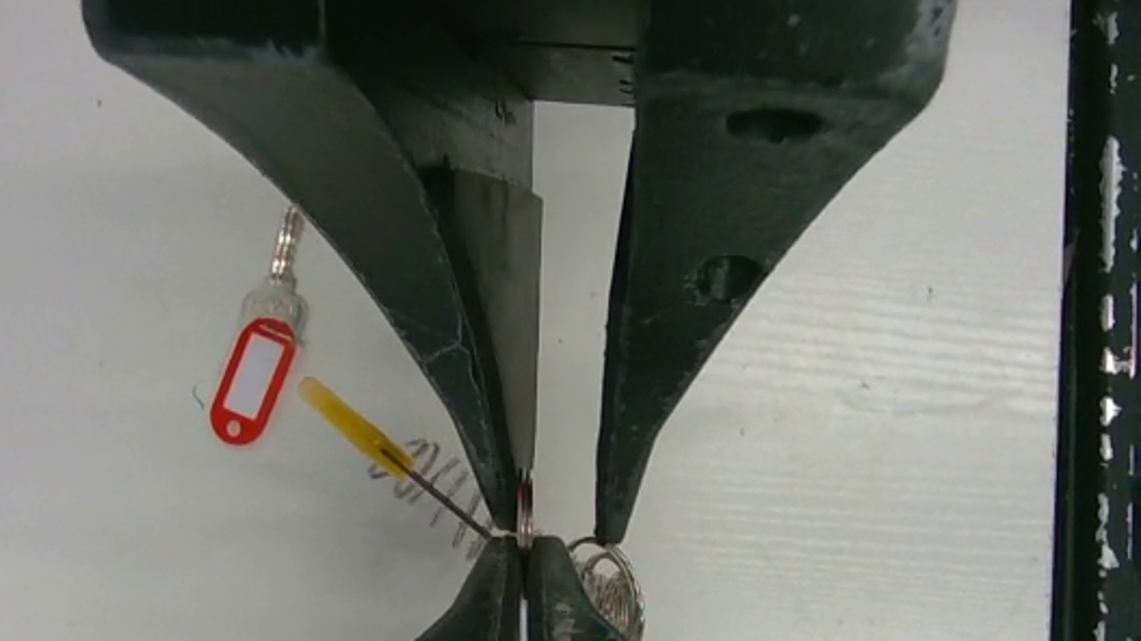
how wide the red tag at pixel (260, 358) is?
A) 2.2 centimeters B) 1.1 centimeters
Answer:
A
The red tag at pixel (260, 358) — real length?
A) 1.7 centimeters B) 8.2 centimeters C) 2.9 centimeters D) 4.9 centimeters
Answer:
D
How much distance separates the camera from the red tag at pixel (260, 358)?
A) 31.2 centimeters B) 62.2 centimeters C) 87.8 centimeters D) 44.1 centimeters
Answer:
A
